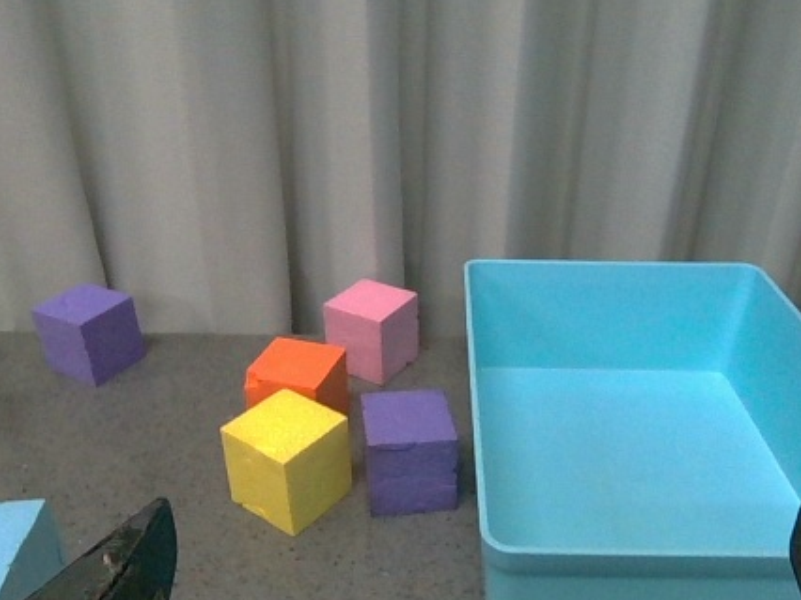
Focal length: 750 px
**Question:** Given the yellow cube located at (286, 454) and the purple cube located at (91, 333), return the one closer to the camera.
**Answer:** yellow cube

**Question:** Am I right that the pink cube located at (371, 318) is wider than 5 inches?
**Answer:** No.

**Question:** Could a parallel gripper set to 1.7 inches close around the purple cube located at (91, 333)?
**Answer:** No.

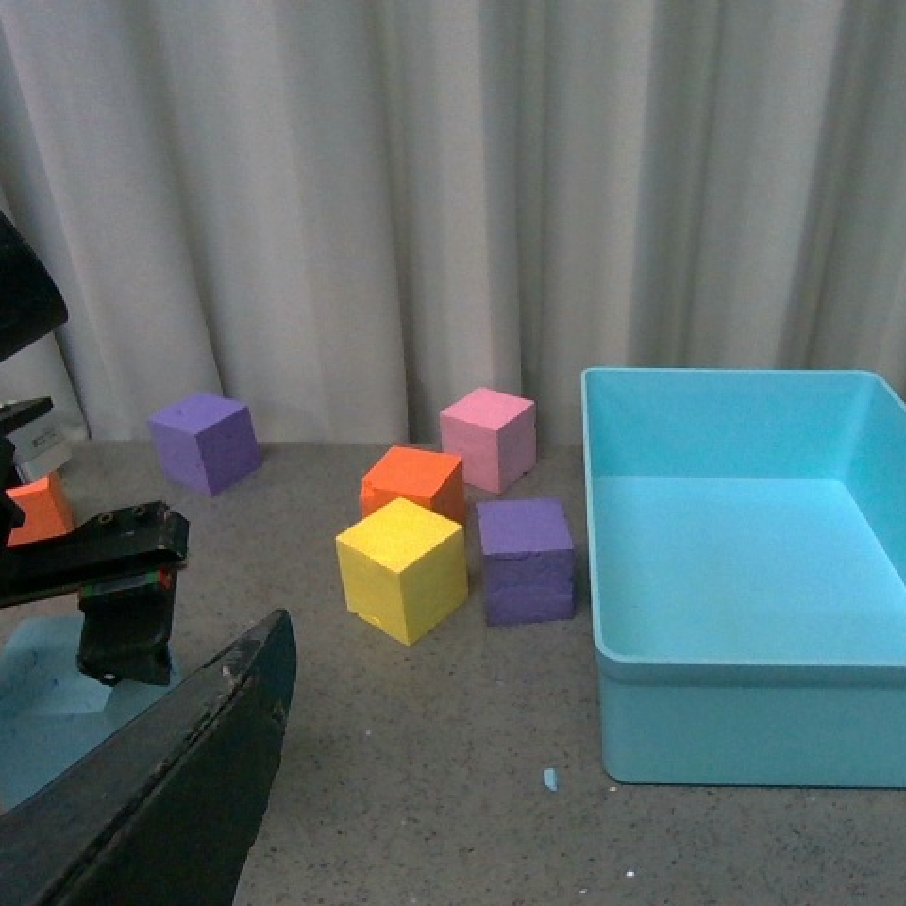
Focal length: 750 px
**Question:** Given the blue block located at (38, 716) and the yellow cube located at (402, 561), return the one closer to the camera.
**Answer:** blue block

